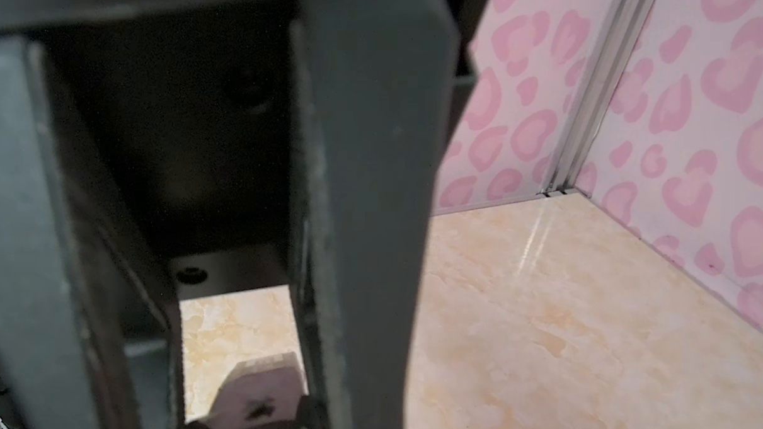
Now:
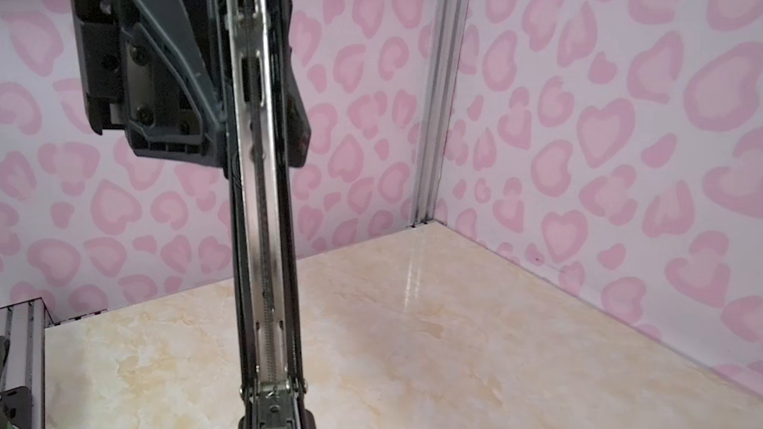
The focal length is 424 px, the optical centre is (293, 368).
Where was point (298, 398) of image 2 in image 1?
moved
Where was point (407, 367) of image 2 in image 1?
[510, 390]
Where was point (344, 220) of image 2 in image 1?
[460, 177]
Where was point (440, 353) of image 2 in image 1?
[556, 378]
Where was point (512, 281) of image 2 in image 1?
[670, 292]
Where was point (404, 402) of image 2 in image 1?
out of view
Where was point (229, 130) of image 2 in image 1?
moved
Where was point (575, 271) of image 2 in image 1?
out of view
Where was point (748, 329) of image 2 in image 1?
out of view
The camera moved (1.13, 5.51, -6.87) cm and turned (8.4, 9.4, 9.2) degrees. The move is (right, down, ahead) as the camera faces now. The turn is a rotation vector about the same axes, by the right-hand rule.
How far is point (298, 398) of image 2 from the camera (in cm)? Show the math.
Same point in image 1: it moved, so can't triangulate
Depth by eye ~ 14.5 cm
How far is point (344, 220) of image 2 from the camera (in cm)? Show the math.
Same point in image 1: (460, 177)
Lens distortion: small, but non-square pixels can throw off triangulation
Depth by eye ~ 83.2 cm
